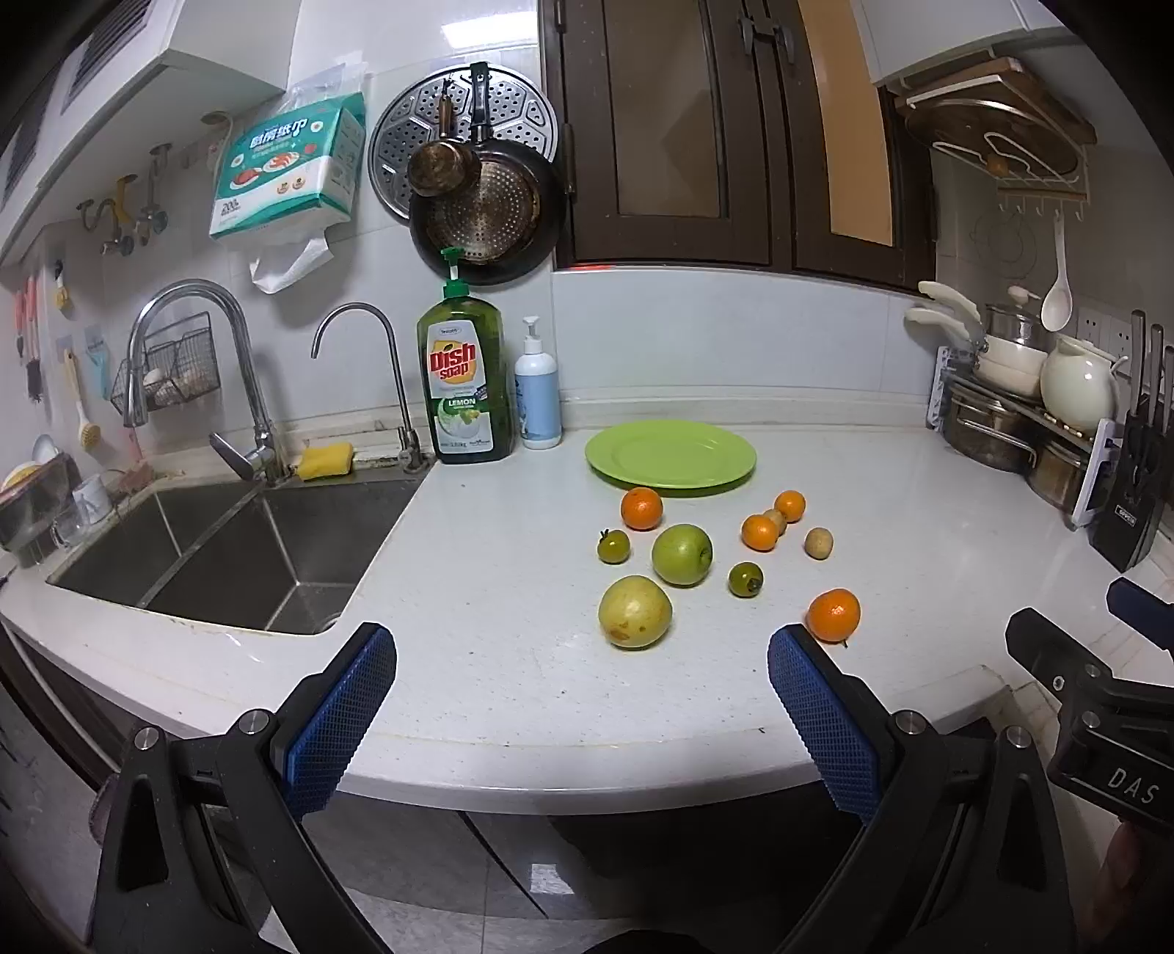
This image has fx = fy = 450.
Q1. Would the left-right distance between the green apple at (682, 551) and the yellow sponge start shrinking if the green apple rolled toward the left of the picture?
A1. Yes

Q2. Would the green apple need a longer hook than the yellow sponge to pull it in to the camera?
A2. No

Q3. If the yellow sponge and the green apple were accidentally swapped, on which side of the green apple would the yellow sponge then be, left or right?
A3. Right

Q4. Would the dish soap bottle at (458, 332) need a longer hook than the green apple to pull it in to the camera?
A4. Yes

